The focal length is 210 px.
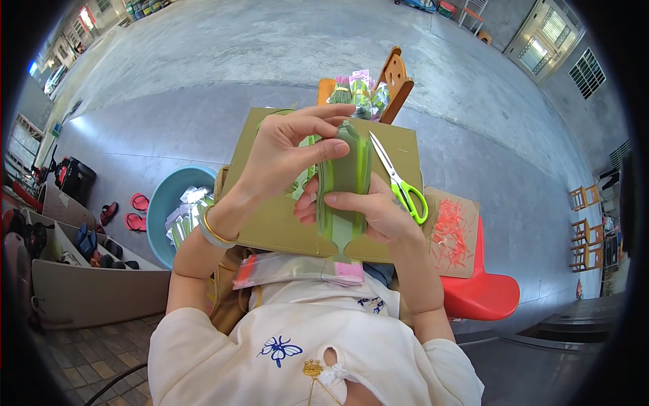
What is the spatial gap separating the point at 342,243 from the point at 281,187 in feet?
0.322

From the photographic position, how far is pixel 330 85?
2.687 feet

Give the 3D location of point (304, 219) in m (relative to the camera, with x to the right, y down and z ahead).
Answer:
(-0.017, 0.018, 0.244)

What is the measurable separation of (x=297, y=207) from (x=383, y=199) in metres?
0.089

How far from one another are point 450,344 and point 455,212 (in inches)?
22.13

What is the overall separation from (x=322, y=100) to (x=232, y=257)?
2.280 feet

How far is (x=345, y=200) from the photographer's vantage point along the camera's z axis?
0.707 ft

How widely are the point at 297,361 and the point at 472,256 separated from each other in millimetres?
717

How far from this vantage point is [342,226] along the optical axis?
23.3 cm

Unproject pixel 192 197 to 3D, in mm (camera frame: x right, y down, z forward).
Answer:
(-443, -22, 628)

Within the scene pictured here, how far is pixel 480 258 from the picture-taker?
1.937ft

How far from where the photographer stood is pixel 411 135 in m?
0.491

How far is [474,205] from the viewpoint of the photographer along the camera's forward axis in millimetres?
627

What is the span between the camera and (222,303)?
340mm

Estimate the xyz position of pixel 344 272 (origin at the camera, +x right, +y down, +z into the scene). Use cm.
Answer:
(4.5, 12.2, 35.5)

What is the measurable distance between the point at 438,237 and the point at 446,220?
7.0 centimetres

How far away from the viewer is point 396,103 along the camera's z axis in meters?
0.626

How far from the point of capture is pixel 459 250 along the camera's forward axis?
595 mm
